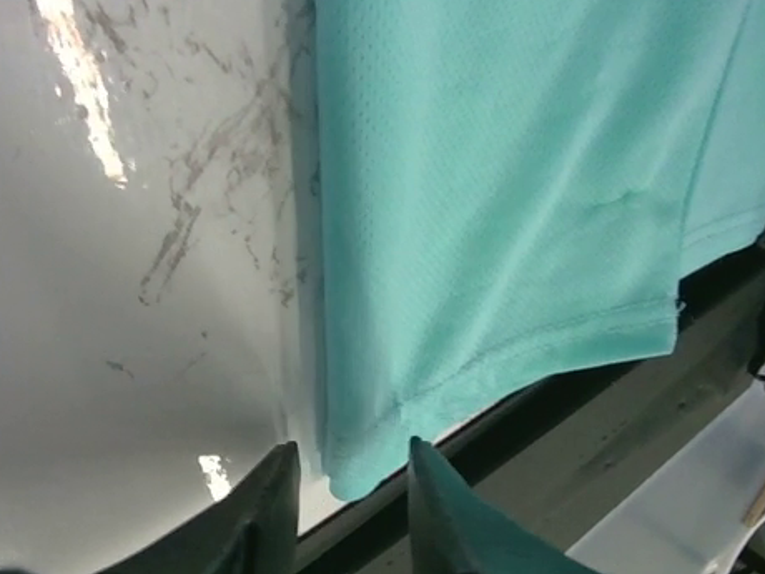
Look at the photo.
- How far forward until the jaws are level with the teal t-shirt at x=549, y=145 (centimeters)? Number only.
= 5.6
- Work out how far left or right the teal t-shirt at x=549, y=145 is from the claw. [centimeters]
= 4.6 to the right
